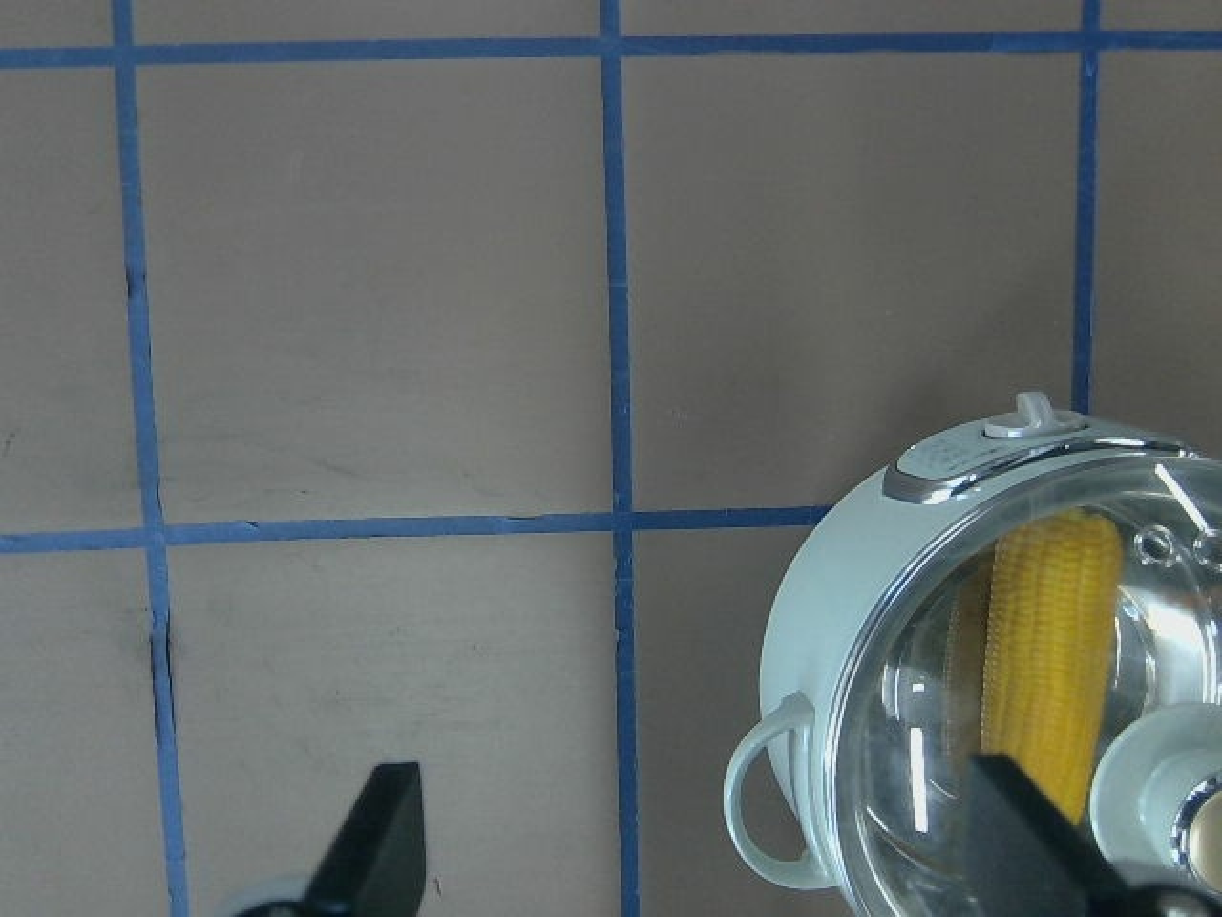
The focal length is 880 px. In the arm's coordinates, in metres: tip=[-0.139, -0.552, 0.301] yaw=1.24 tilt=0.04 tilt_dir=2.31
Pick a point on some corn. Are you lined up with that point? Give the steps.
Corn: pixel (1051, 639)
Going straight down, the gripper lands at: (629, 532)
Offset right in the picture ~ 0.176 m
Offset up in the picture ~ -0.035 m
Picture right, in the arm's axes = (cos(yaw), sin(yaw)) = (cos(1.24), sin(1.24)) = (0.325, 0.946)
Picture up, in the arm's axes = (-sin(yaw), cos(yaw)) = (-0.946, 0.325)
Move = offset right * picture right + offset up * picture up = 0.176 * (0.325, 0.946) + (-0.035) * (-0.946, 0.325) = (0.090, 0.155) m
New position = tip + move = (-0.139, -0.552) + (0.090, 0.155) = (-0.049, -0.397) m
Length of the move = sqrt(0.090**2 + 0.155**2) = 0.179 m
Lined up (within 0.02 m)? 0.179 >= 0.02, so no
